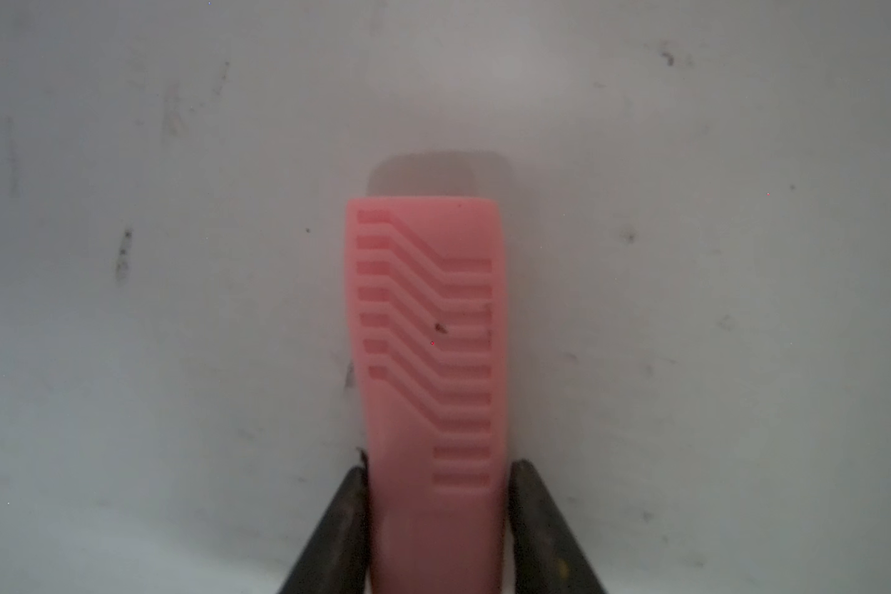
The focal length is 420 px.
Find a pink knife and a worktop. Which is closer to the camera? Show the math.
Pink knife: at (425, 332), depth ≈ 8.3 cm
Worktop: at (99, 204), depth ≈ 10.3 cm
Depths: 8.3 < 10.3
Closer: pink knife
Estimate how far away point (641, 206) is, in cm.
9.9
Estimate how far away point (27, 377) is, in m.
0.10
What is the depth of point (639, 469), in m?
0.10
